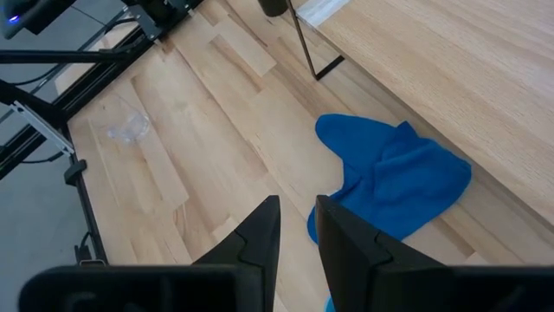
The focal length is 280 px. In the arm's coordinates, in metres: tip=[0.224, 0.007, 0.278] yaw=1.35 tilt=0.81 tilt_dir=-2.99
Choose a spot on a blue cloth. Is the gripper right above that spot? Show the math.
Blue cloth: at (407, 178)
Going straight down, the gripper lands at: (364, 251)
Gap right in the picture ~ 0.064 m
Gap up in the picture ~ 0.087 m
Picture right, in the arm's axes = (cos(yaw), sin(yaw)) = (cos(1.35), sin(1.35)) = (0.219, 0.976)
Picture up, in the arm's axes = (-sin(yaw), cos(yaw)) = (-0.976, 0.219)
Move = gap right * picture right + gap up * picture up = 0.064 * (0.219, 0.976) + 0.087 * (-0.976, 0.219) = (-0.071, 0.082) m
Goal = tip + move = (0.224, 0.007) + (-0.071, 0.082) = (0.153, 0.089) m
Distance to move = sqrt((-0.071)**2 + 0.082**2) = 0.108 m
Lined up (within 0.02 m)? 0.108 >= 0.02, so no
